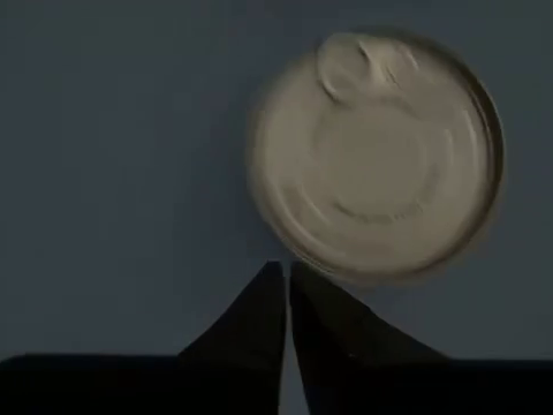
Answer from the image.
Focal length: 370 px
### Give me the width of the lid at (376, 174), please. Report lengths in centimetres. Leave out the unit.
8.0

